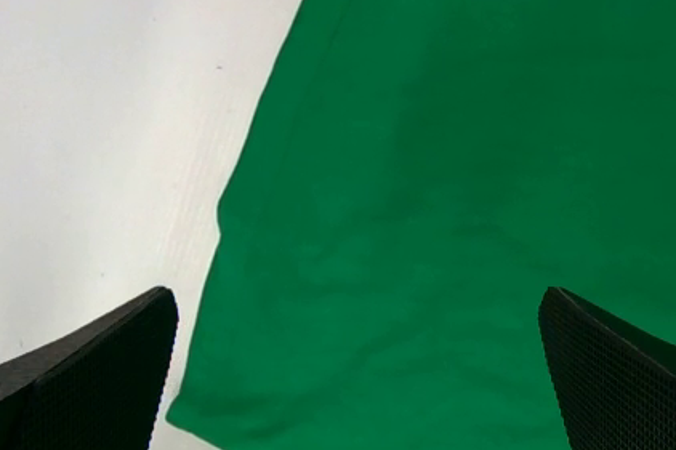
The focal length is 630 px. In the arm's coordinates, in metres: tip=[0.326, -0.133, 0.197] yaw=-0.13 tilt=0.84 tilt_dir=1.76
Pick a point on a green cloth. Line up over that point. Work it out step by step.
Green cloth: pixel (583, 69)
Spot straight below the gripper: (479, 236)
Error right in the picture ≈ 0.049 m
Error up in the picture ≈ 0.081 m
Picture right, in the arm's axes = (cos(yaw), sin(yaw)) = (cos(-0.13), sin(-0.13)) = (0.992, -0.130)
Picture up, in the arm's axes = (-sin(yaw), cos(yaw)) = (0.130, 0.992)
Move = error right × picture right + error up × picture up = 0.049 × (0.992, -0.130) + 0.081 × (0.130, 0.992) = (0.059, 0.074) m
New position = tip + move = (0.326, -0.133) + (0.059, 0.074) = (0.385, -0.059) m
Distance to move = √(0.059² + 0.074²) = 0.095 m
Lined up to begin with (within 0.02 m)? 0.095 ≥ 0.02, so no
